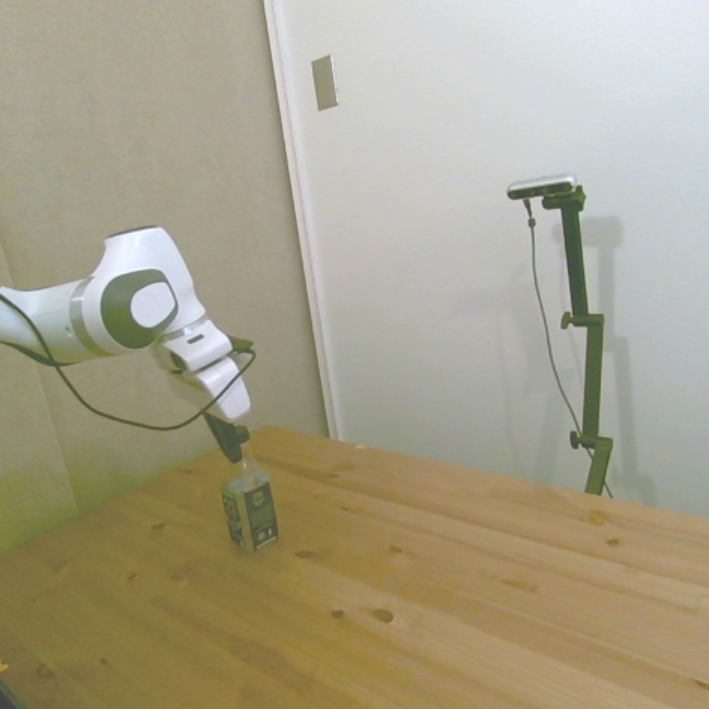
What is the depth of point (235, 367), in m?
0.738
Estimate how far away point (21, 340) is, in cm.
66.8
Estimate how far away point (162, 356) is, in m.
0.751
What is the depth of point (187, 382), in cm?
81.0
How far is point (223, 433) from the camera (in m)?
0.826
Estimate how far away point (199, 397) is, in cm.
79.6
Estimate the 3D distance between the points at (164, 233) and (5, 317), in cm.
20.5
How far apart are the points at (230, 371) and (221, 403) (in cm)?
4.1
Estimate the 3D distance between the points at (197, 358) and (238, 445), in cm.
18.6
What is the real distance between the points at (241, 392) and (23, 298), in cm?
27.1
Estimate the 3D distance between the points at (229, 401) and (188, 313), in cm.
12.6
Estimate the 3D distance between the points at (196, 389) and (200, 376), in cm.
7.7
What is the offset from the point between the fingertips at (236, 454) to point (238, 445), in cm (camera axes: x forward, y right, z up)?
-1.3, 0.5, 1.5
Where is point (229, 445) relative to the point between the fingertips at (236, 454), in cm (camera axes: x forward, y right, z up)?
-2.3, -0.6, 1.7
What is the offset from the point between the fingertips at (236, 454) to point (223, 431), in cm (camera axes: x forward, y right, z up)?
-3.7, -1.2, 3.8
